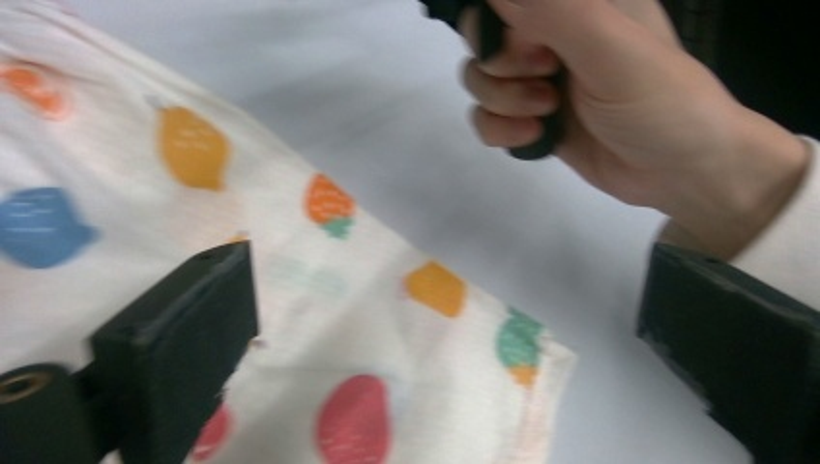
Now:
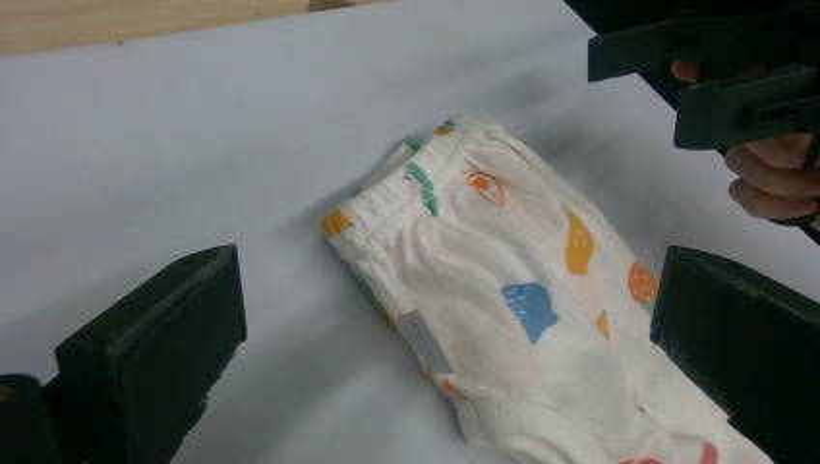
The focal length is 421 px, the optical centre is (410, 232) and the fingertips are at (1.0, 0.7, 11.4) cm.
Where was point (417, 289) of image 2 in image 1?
out of view
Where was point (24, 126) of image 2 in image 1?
out of view
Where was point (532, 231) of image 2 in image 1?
[102, 131]
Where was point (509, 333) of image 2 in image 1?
out of view
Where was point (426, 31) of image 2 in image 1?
out of view
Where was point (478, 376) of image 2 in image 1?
out of view
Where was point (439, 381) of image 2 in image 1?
out of view
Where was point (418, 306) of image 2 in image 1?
out of view
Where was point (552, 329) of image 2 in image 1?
[95, 250]
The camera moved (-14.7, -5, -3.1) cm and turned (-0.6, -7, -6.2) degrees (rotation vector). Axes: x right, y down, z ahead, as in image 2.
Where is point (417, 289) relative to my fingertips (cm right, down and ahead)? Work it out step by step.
Match in image 1: out of view, so can't triangulate
Depth ≈ 16.0 cm
Right of the camera = (x - centre x) · depth / focal length = (417 - 410) · 16.0 / 421 = 0.3 cm
Down from the camera = (y - centre y) · depth / focal length = (289 - 232) · 16.0 / 421 = 2.2 cm
From the fingertips = (right, down, depth) - fingertips = (0.3, 2.2, 16.0) - (1.0, 0.7, 11.4) = (-0.7, 1.5, 4.6) cm
Would closing now pinch that exact spot? no
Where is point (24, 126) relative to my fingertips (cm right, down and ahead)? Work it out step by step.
Match in image 1: out of view, so can't triangulate
Depth ≈ 14.8 cm
Right of the camera = (x - centre x) · depth / focal length = (24 - 410) · 14.8 / 421 = -13.6 cm
Down from the camera = (y - centre y) · depth / focal length = (126 - 232) · 14.8 / 421 = -3.7 cm
From the fingertips = (right, down, depth) - fingertips = (-13.6, -3.7, 14.8) - (1.0, 0.7, 11.4) = (-14.6, -4.4, 3.4) cm
Would closing now pinch that exact spot? no
